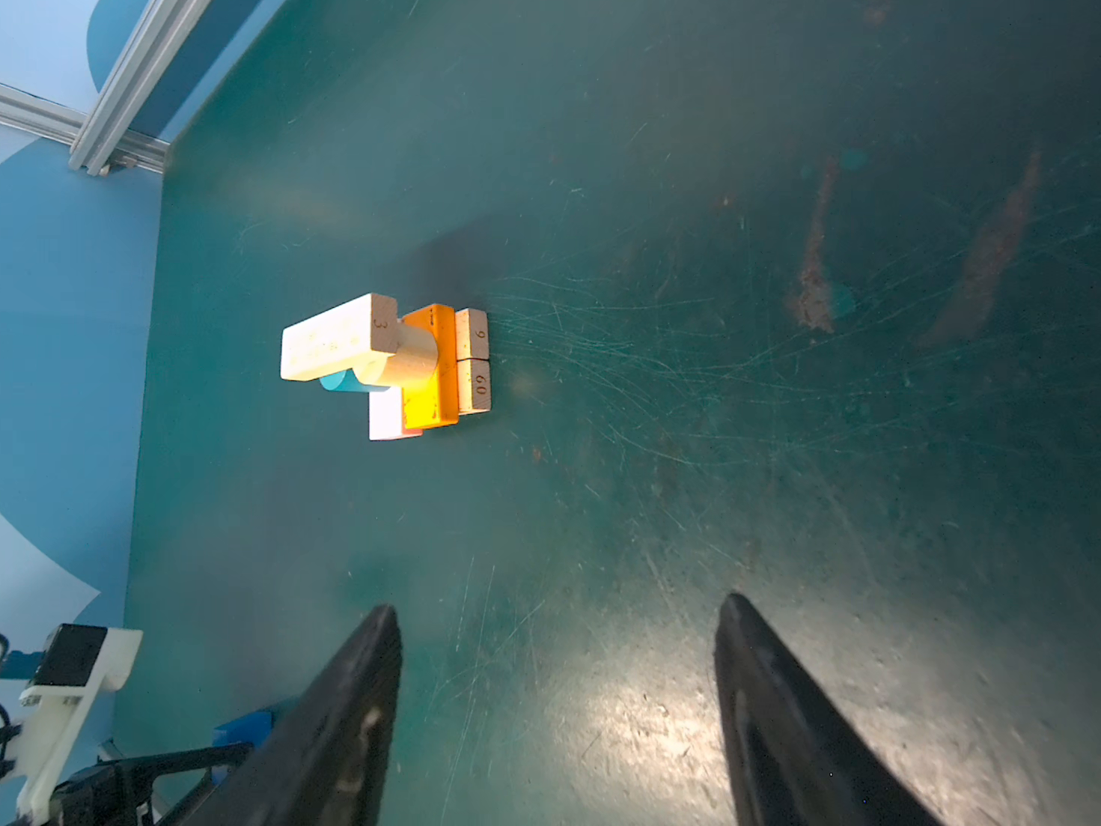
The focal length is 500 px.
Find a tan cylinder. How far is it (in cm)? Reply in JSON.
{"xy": [407, 368], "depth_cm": 23.9}
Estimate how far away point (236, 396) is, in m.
0.468
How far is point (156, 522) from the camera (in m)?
0.571
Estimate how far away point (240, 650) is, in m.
0.407
